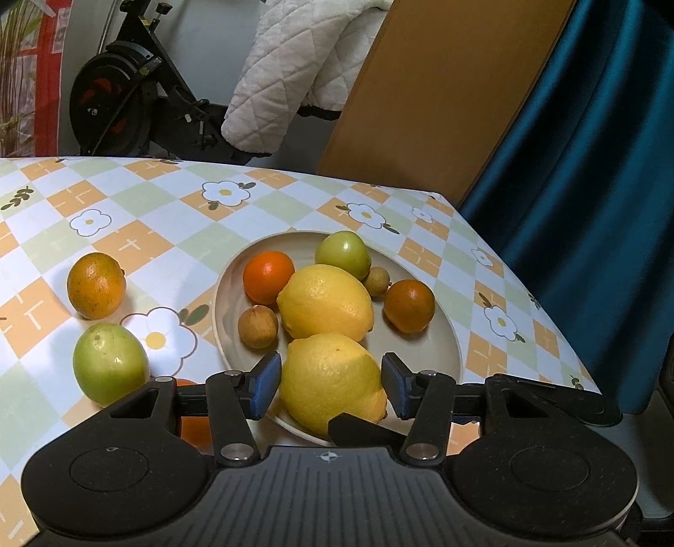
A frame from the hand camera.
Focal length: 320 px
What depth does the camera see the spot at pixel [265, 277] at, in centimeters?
Around 21.8 centimetres.

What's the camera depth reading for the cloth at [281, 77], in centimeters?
Around 59.1 centimetres.

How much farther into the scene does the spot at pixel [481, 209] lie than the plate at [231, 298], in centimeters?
Around 39.5 centimetres.

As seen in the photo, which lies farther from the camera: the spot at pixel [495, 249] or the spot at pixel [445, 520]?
The spot at pixel [495, 249].

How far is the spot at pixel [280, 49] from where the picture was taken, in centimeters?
Around 55.6 centimetres.

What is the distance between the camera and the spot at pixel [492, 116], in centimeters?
Around 49.9 centimetres.

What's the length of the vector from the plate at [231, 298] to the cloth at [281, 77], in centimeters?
Around 60.8 centimetres.

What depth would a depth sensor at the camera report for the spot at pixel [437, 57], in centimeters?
Around 44.1 centimetres.

